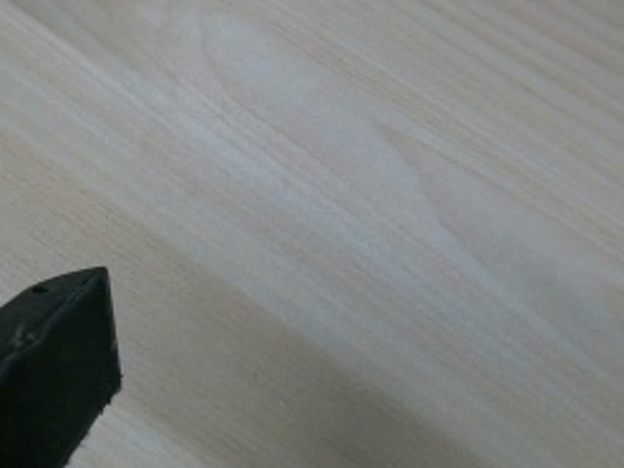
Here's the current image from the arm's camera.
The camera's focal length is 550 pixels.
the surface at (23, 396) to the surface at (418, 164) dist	5 inches
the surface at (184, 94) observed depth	7 inches
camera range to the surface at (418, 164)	7 inches
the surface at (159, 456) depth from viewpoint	6 inches
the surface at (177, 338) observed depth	6 inches
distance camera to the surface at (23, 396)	3 inches
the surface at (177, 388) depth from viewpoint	6 inches
